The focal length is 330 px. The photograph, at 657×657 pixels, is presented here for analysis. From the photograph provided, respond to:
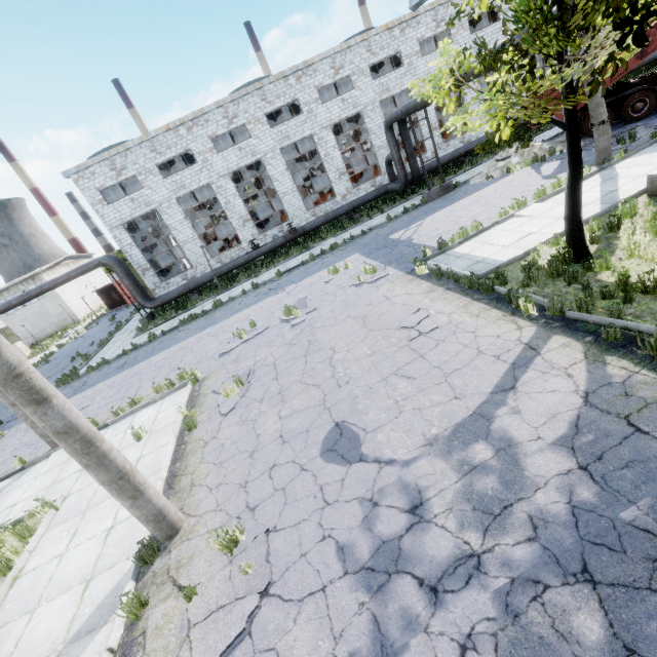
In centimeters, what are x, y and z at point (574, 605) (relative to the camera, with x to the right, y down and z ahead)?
(227, 256, 304)

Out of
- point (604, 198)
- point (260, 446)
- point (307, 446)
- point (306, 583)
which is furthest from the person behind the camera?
point (604, 198)

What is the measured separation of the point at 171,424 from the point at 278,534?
5.73 metres

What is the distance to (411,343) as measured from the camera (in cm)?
781

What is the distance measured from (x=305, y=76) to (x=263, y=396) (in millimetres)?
26425

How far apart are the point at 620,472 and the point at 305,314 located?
981cm

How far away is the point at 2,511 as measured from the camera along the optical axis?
356 inches

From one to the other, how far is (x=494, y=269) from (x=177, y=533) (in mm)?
9065

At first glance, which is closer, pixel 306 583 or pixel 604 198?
pixel 306 583

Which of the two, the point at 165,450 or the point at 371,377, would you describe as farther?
the point at 165,450

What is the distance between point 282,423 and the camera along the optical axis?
721 centimetres

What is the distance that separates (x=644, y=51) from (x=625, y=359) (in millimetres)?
18552

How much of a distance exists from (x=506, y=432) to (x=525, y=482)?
82cm

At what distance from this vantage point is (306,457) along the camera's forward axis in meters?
6.05

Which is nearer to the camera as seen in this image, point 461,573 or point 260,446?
point 461,573

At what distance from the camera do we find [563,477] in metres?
3.99

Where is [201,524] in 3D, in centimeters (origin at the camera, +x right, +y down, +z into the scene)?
(-221, 341, 572)

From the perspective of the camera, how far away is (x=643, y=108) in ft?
51.7

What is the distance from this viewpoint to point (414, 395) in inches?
246

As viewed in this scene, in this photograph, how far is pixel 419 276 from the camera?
36.0ft

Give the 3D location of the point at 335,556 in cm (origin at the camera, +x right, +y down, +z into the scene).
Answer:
(9, 299, 430)

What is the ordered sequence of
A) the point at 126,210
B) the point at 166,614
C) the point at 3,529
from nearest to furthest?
the point at 166,614 < the point at 3,529 < the point at 126,210

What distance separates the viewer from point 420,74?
26.7 metres
